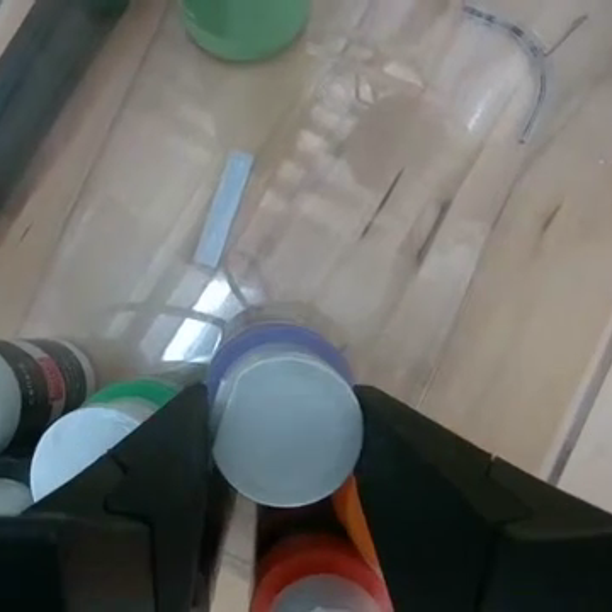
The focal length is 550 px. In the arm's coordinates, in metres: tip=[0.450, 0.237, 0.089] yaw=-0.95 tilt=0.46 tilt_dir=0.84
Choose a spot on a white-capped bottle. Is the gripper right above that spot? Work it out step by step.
White-capped bottle: pixel (281, 417)
Going straight down, the gripper lands at: (292, 408)
Gap right in the picture ≈ -0.002 m
Gap up in the picture ≈ -0.001 m
Picture right, in the arm's axes = (cos(yaw), sin(yaw)) = (cos(-0.95), sin(-0.95)) = (0.582, -0.813)
Picture up, in the arm's axes = (-sin(yaw), cos(yaw)) = (0.813, 0.582)
Move = gap right × picture right + gap up × picture up = -0.002 × (0.582, -0.813) + (-0.001) × (0.813, 0.582) = (-0.002, 0.001) m
New position = tip + move = (0.450, 0.237) + (-0.002, 0.001) = (0.448, 0.238) m
Distance to move = √((-0.002)² + 0.001²) = 0.002 m
Lined up (within 0.02 m)? 0.002 < 0.02, so yes
